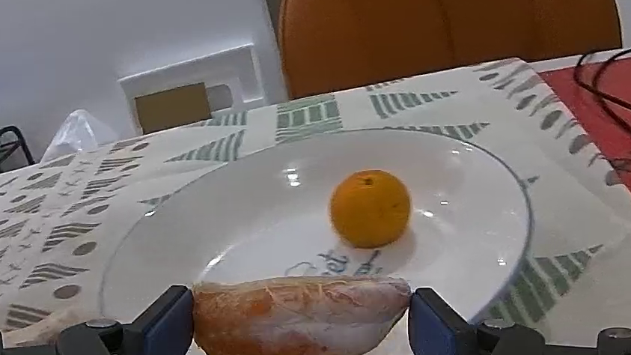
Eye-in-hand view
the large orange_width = 42 millimetres
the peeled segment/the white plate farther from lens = The white plate
